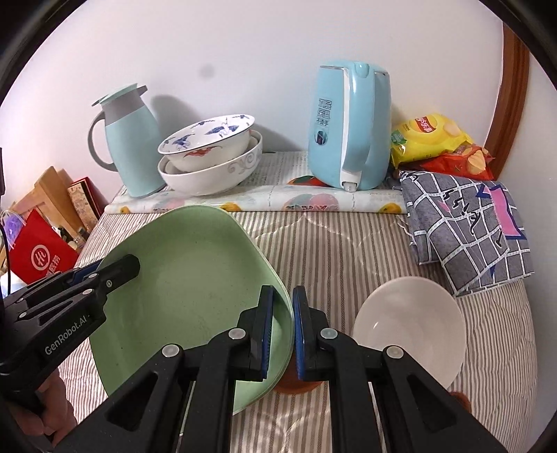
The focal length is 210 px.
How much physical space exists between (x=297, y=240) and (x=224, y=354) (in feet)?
0.769

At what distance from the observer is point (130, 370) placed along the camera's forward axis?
10.5cm

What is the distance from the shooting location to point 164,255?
0.493ft

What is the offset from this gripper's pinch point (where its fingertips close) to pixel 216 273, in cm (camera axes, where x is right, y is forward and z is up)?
(-4.8, 1.6, 1.1)

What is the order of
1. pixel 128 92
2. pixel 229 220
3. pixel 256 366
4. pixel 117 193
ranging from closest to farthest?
1. pixel 256 366
2. pixel 229 220
3. pixel 128 92
4. pixel 117 193

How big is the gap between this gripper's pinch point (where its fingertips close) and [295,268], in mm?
137

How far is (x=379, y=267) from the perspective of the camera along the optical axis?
0.255 m

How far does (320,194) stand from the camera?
0.998 feet

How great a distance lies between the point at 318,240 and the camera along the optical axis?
28.9 cm

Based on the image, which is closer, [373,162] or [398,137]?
[373,162]

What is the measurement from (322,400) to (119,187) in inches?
30.43

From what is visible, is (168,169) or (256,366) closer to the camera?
(256,366)

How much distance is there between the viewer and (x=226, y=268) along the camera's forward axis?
145 mm

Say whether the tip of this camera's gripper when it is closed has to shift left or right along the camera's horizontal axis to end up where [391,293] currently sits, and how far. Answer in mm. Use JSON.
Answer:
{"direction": "right", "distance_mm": 101}

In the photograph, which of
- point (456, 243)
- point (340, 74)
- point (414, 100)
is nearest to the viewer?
point (456, 243)

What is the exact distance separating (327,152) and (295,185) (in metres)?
0.077

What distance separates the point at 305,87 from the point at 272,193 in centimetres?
23.3

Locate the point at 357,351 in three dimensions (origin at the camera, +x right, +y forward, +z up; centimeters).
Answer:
(2.7, 6.5, -4.0)

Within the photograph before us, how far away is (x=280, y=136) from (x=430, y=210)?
33.5 cm

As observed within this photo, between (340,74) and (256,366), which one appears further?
(340,74)

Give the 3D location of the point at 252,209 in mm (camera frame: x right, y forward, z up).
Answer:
(-46, 322, 42)

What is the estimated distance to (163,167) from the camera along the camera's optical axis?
1.078 feet

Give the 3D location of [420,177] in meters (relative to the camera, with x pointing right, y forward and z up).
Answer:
(0.197, 0.252, 0.085)

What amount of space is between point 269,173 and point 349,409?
1.282ft

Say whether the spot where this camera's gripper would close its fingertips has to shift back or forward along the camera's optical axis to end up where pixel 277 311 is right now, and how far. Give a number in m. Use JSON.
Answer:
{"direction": "back", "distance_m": 0.019}

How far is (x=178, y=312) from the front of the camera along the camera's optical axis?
0.444ft

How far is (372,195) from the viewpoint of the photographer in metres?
0.293
